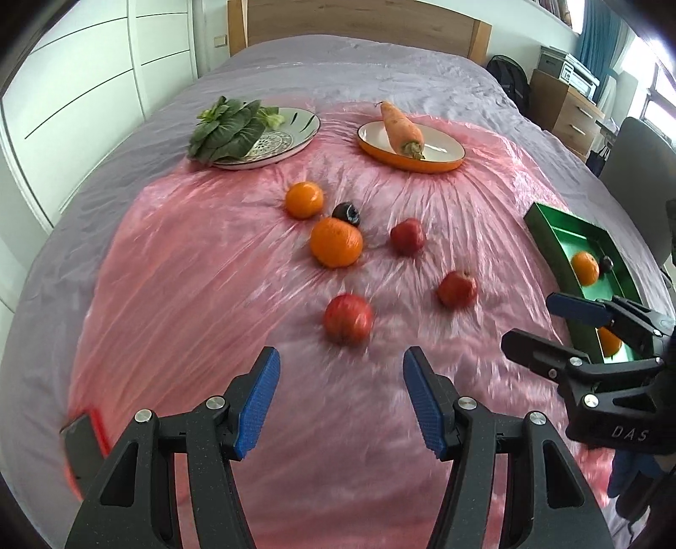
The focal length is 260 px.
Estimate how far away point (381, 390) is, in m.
0.158
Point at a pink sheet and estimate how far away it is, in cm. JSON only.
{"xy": [190, 275], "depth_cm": 19.2}
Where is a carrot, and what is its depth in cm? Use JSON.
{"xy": [402, 127], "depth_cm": 30.7}
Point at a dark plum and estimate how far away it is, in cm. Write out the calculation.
Pixel: (347, 212)
Opposite edges: (335, 207), (359, 217)
Span in pixels = √((359 - 335)² + (217 - 207)²) = 26 px
Actual span ≈ 2.5 cm
Distance = focal length · actual span / span in pixels = 260 · 2.5 / 26 = 25.0 cm
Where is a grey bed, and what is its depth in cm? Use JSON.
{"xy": [359, 68], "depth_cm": 70.2}
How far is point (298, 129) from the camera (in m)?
0.377
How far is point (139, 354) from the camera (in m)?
0.152
